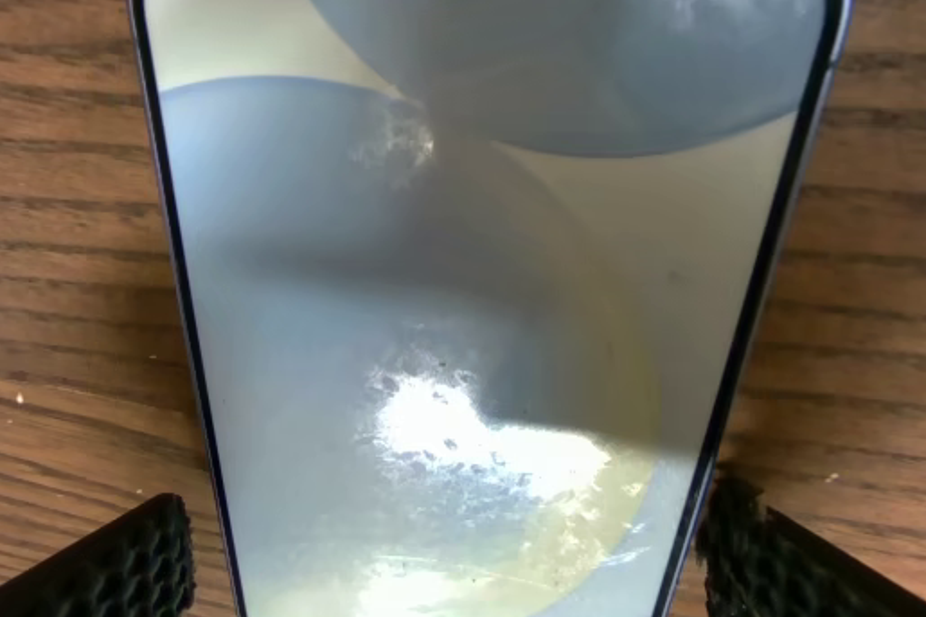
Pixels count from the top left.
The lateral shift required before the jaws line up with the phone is 0.7 cm to the right.
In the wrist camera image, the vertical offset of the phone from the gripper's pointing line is 5.6 cm up.
